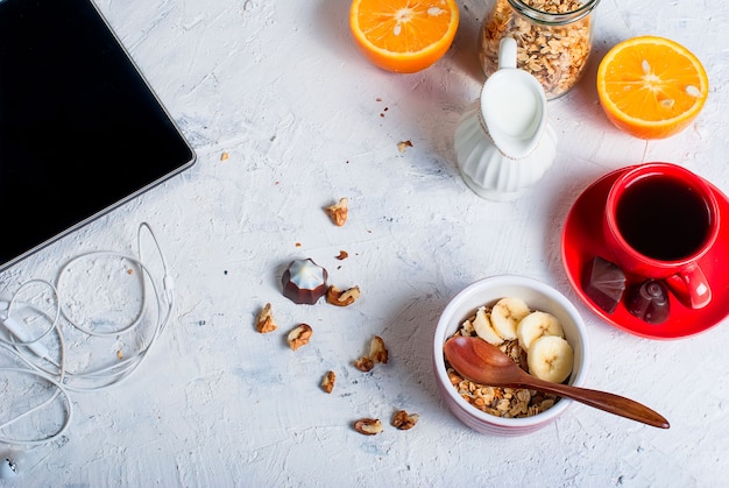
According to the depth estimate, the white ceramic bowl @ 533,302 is 0.912 metres from the camera.
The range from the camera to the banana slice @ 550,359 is 0.898 metres.
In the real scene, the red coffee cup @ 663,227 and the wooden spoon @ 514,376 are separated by 0.137 metres, point to point.
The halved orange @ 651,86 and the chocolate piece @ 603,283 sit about 0.138 metres from each other.
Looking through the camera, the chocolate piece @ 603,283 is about 0.913 metres away.
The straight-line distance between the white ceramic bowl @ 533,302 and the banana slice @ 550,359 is 0.039 metres.
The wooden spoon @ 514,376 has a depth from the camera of 0.883 metres.
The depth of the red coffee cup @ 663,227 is 0.903 metres.
